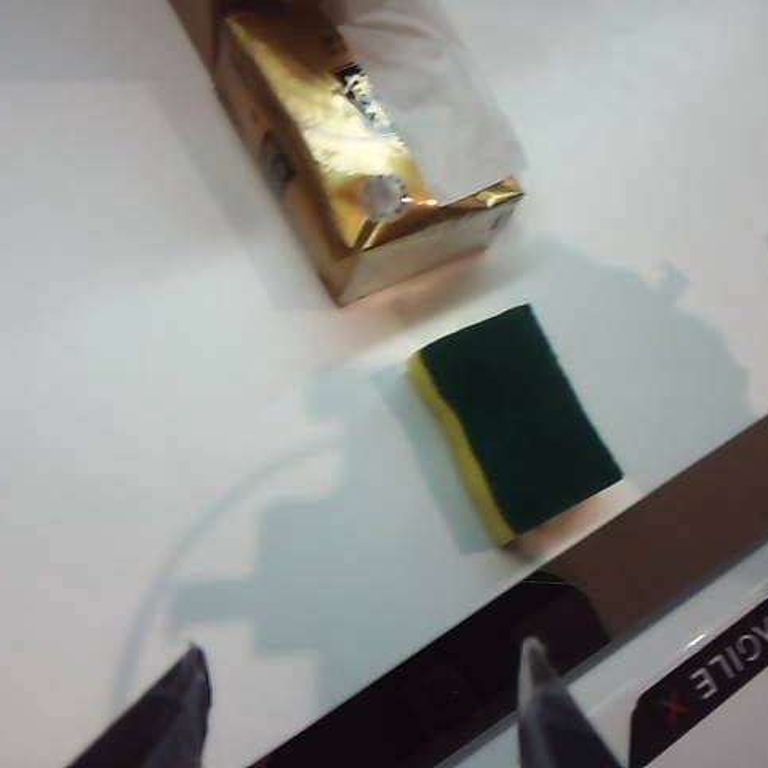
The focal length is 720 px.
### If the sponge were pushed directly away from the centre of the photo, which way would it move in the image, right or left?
Right

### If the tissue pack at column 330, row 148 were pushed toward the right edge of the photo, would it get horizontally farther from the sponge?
No

